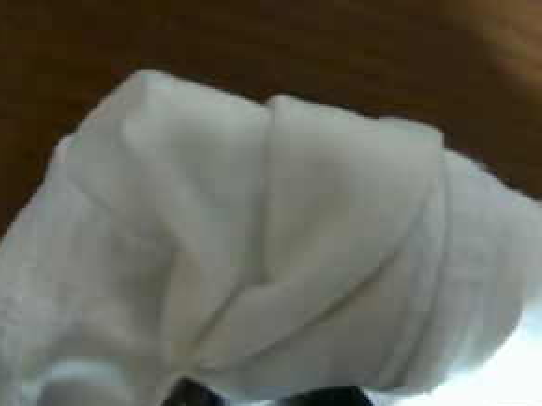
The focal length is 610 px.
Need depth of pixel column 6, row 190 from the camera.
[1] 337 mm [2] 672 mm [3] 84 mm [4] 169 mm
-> [3] 84 mm
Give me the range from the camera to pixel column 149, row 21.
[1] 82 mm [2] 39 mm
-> [1] 82 mm
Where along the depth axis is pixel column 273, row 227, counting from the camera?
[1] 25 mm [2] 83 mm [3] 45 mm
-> [2] 83 mm
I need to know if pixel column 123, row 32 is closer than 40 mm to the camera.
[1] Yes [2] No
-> [2] No
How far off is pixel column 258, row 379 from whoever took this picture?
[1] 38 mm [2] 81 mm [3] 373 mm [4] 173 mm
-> [2] 81 mm
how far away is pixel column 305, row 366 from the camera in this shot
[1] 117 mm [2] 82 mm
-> [2] 82 mm
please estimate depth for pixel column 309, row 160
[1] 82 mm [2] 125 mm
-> [1] 82 mm
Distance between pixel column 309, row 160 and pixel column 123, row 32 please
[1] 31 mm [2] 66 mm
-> [1] 31 mm
